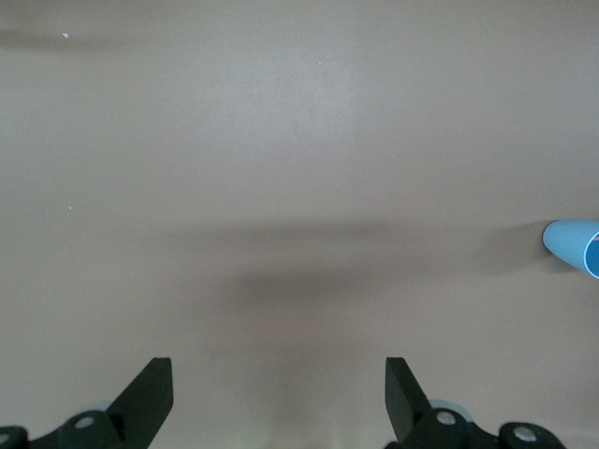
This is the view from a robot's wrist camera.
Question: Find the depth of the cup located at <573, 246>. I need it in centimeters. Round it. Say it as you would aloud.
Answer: fifty-two centimetres

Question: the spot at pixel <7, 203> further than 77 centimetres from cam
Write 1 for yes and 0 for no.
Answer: 0

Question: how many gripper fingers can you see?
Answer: two fingers

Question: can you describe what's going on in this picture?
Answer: a light blue cup lies on its side at the right edge, partly cut off, on a plain greyish surface. two black gripper fingers poke in from the bottom, with nothing between them. there are some soft shadows and a few tiny white specks on the surface.

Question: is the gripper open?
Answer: yes, its two fingers are spread well apart.

